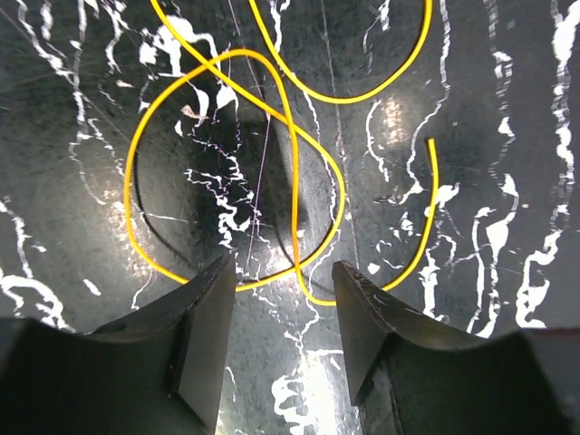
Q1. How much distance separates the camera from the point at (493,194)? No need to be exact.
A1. 20 centimetres

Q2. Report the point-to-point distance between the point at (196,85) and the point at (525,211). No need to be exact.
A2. 20 centimetres

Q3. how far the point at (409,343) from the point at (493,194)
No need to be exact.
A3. 17 centimetres

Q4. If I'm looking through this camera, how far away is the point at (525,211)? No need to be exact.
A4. 21 centimetres

